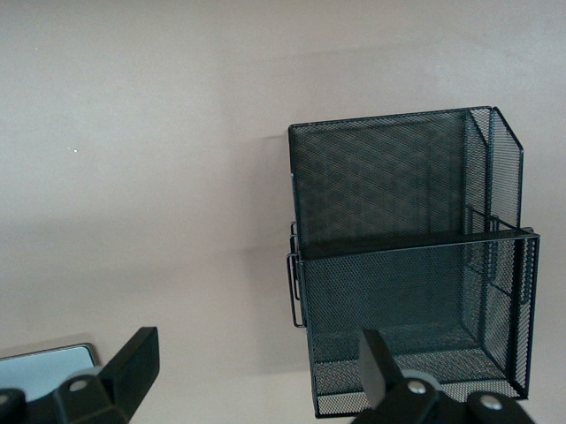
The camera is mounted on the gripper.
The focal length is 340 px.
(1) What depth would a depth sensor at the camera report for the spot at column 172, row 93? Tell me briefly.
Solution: Somewhere near 45.5 cm.
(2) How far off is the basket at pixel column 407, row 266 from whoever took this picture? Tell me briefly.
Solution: 49.6 cm from the camera.
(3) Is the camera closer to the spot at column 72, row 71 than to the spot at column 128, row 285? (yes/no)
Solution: yes
